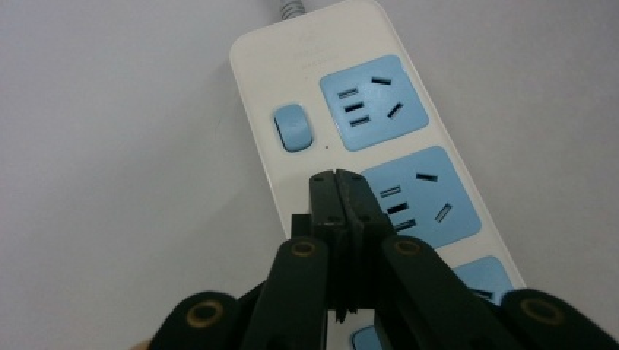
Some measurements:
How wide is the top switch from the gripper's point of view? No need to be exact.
12 millimetres
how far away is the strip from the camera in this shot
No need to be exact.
134 millimetres
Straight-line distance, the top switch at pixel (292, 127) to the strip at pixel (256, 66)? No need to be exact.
34 millimetres
